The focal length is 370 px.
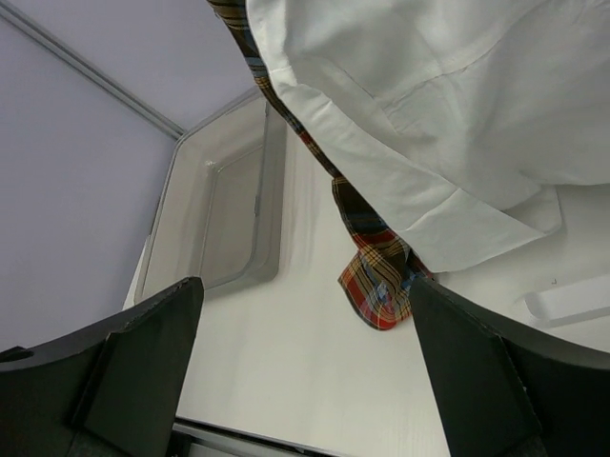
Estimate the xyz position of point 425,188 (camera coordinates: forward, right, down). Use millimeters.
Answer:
(250, 78, -30)

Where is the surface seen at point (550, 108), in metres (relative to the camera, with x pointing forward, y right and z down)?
(0.201, 0.132, -0.068)

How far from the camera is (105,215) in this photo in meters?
0.917

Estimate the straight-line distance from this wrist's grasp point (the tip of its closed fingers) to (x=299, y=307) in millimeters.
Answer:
413

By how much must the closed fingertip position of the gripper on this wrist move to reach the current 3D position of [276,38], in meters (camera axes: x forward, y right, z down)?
(0.019, -0.013, -0.108)

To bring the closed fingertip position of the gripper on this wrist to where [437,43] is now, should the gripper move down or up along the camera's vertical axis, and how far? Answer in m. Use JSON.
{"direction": "up", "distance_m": 0.109}

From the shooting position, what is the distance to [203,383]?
60.6cm

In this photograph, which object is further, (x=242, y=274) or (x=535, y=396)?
(x=242, y=274)

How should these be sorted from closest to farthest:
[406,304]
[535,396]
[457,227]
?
[535,396] → [457,227] → [406,304]

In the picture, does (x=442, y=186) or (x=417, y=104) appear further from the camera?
(x=442, y=186)

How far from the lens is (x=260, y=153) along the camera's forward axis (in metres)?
0.798

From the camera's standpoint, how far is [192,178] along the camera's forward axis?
86.1cm

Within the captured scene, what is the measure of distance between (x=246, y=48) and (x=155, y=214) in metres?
0.576

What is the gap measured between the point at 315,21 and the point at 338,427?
0.425 metres

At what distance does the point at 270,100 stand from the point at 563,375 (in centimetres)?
33.0

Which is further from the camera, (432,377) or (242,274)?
(242,274)

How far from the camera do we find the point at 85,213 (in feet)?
2.882

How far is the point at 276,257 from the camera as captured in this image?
24.10 inches

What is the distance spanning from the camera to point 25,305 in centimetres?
75.7

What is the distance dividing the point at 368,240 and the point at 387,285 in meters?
0.058

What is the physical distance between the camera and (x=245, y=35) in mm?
262

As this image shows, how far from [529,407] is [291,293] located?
0.512m

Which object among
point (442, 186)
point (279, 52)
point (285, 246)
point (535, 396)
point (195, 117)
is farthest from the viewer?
point (195, 117)

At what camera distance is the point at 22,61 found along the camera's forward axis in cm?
81.8

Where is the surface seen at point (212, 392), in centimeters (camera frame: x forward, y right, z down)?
(58.7, -15.3, 25.4)

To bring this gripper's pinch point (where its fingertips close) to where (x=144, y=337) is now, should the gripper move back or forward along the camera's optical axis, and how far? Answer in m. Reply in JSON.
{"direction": "back", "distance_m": 0.051}

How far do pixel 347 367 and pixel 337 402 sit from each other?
43 mm
